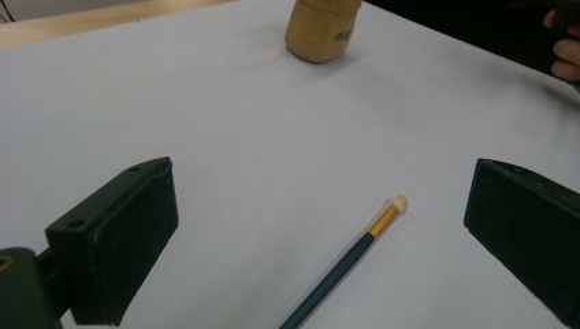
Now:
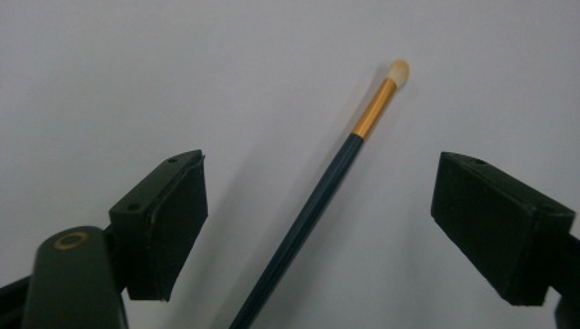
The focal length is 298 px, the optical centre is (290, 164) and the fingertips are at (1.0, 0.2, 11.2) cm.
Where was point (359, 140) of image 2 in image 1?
[371, 238]
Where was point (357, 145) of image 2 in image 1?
[369, 242]
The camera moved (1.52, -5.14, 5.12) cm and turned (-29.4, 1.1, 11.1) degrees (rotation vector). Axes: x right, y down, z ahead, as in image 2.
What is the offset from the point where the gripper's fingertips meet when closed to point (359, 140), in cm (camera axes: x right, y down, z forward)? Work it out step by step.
Same point in image 1: (371, 238)
Lens distortion: small
Without the rotation = (371, 238) rotated by (29.4, -1.1, -11.1) degrees = (364, 66)
Shift in y = 66 - 140 = -74 px
Pixels from centre = 66 - 164 = -98 px
Depth = (focal length * move down - pixels from centre * move ahead) / shift = (298 * (-5.14) - (-98) * 5.12) / (-74) = (-1531.72 - (-501.76)) / (-74) = -1029.96 / (-74) = 13.9 cm
Right of the camera = (x - centre x) * depth / focal length = (359 - 290) * 13.9 / 298 = 3.2 cm
Down from the camera = (y - centre y) * depth / focal length = (140 - 164) * 13.9 / 298 = -1.1 cm
Offset = (right, down, depth) - fingertips = (3.2, -1.1, 13.9) - (1.0, 0.2, 11.2) = (2.2, -1.3, 2.7) cm
If I closed now, would that point be between the fingertips? no
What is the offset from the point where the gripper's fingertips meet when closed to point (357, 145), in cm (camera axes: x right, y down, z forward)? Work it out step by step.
Same point in image 1: (369, 242)
Lens distortion: small
Without the rotation = (369, 242) rotated by (29.4, -1.1, -11.1) degrees = (362, 70)
Shift in y = 70 - 145 = -75 px
Pixels from centre = 70 - 164 = -94 px
Depth = (focal length * move down - pixels from centre * move ahead) / shift = (298 * (-5.14) - (-94) * 5.12) / (-75) = (-1531.72 - (-481.28)) / (-75) = -1050.44 / (-75) = 14.0 cm
Right of the camera = (x - centre x) * depth / focal length = (357 - 290) * 14.0 / 298 = 3.1 cm
Down from the camera = (y - centre y) * depth / focal length = (145 - 164) * 14.0 / 298 = -0.9 cm
Offset = (right, down, depth) - fingertips = (3.1, -0.9, 14.0) - (1.0, 0.2, 11.2) = (2.1, -1.1, 2.8) cm
If I closed now, would that point be between the fingertips? no
